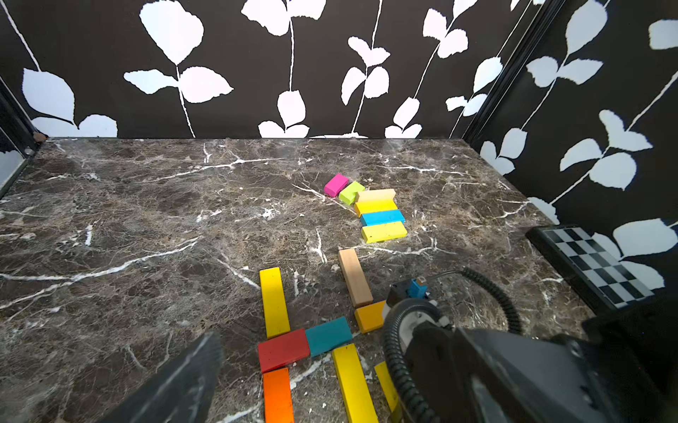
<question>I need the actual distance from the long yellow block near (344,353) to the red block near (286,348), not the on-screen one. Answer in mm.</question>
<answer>74</answer>
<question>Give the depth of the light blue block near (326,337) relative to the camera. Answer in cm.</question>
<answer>31.0</answer>
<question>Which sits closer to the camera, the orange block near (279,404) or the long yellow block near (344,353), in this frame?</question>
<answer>orange block</answer>
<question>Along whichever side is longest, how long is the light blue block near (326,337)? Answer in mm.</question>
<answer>57</answer>
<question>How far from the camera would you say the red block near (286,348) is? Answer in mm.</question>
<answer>292</answer>
